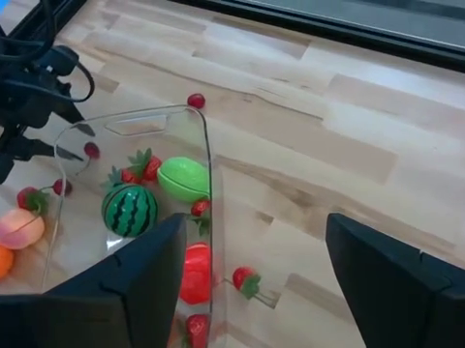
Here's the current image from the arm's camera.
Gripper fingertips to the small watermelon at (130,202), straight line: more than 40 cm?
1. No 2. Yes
1.
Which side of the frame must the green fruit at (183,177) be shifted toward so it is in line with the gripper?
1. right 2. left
1.
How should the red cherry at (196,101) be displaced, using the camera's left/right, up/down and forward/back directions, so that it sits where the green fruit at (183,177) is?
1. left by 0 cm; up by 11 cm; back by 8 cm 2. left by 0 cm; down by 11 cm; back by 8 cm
2.
